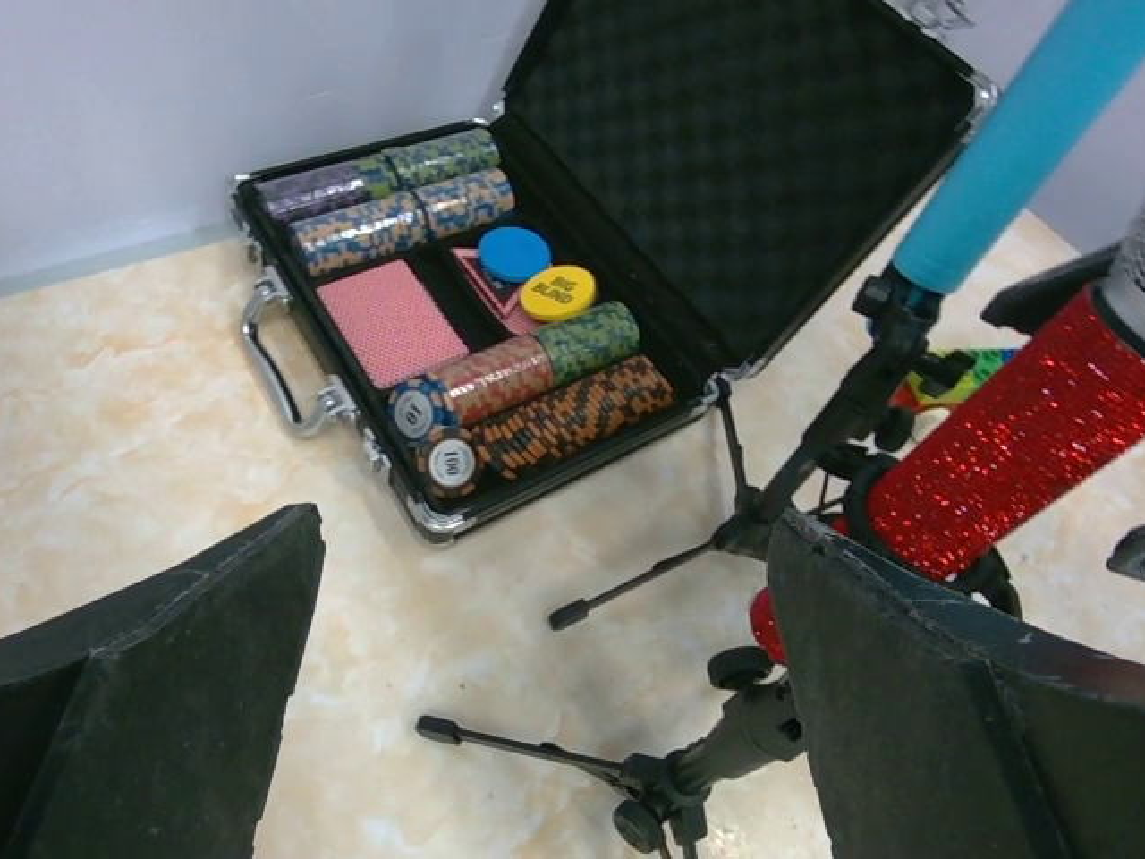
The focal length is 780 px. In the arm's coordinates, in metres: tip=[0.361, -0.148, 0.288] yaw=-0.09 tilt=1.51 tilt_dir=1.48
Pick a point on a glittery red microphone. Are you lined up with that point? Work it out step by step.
Glittery red microphone: pixel (1138, 349)
Going straight down, the gripper lands at: (463, 811)
Offset right in the image ≈ 0.152 m
Offset up in the image ≈ 0.057 m
Image right, in the arm's axes = (cos(yaw), sin(yaw)) = (cos(-0.09), sin(-0.09)) = (0.996, -0.090)
Image up, in the arm's axes = (-sin(yaw), cos(yaw)) = (0.090, 0.996)
Move = offset right × image right + offset up × image up = 0.152 × (0.996, -0.090) + 0.057 × (0.090, 0.996) = (0.157, 0.043) m
Target = tip + move = (0.361, -0.148) + (0.157, 0.043) = (0.518, -0.105) m
Distance to move = √(0.157² + 0.043²) = 0.163 m
Lined up (within 0.02 m)? 0.163 ≥ 0.02, so no
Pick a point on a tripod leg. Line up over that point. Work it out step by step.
Tripod leg: pixel (569, 616)
Going straight down, the gripper lands at: (463, 811)
Offset right in the image ≈ 0.051 m
Offset up in the image ≈ 0.095 m
Image right, in the arm's axes = (cos(yaw), sin(yaw)) = (cos(-0.09), sin(-0.09)) = (0.996, -0.090)
Image up, in the arm's axes = (-sin(yaw), cos(yaw)) = (0.090, 0.996)
Move = offset right × image right + offset up × image up = 0.051 × (0.996, -0.090) + 0.095 × (0.090, 0.996) = (0.059, 0.090) m
Target = tip + move = (0.361, -0.148) + (0.059, 0.090) = (0.420, -0.058) m
Distance to move = √(0.059² + 0.090²) = 0.108 m
Lined up already (within 0.02 m)? 0.108 ≥ 0.02, so no
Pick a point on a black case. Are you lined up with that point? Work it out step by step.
Black case: pixel (727, 133)
Going straight down, the gripper lands at: (463, 811)
Offset right in the image ≈ 0.136 m
Offset up in the image ≈ 0.366 m
Image right, in the arm's axes = (cos(yaw), sin(yaw)) = (cos(-0.09), sin(-0.09)) = (0.996, -0.090)
Image up, in the arm's axes = (-sin(yaw), cos(yaw)) = (0.090, 0.996)
Move = offset right × image right + offset up × image up = 0.136 × (0.996, -0.090) + 0.366 × (0.090, 0.996) = (0.168, 0.352) m
Target = tip + move = (0.361, -0.148) + (0.168, 0.352) = (0.529, 0.204) m
Distance to move = √(0.168² + 0.352²) = 0.390 m
Lined up (within 0.02 m)? 0.390 ≥ 0.02, so no
